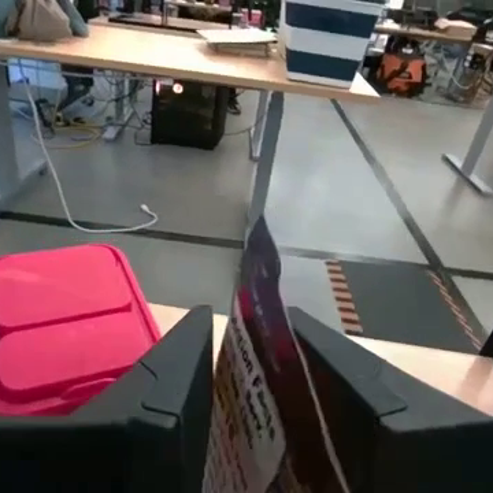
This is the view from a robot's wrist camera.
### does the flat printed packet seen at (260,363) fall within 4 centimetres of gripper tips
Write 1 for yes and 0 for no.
1

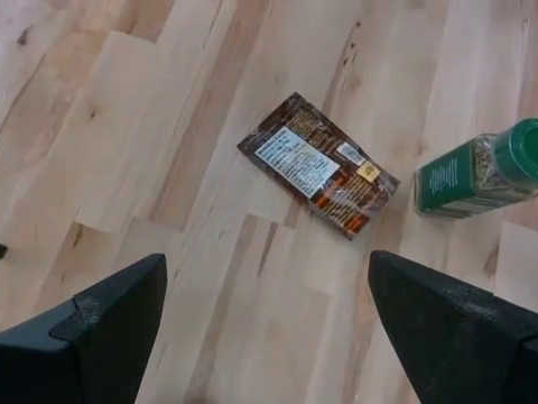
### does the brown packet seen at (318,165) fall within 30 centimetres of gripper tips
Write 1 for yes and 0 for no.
1

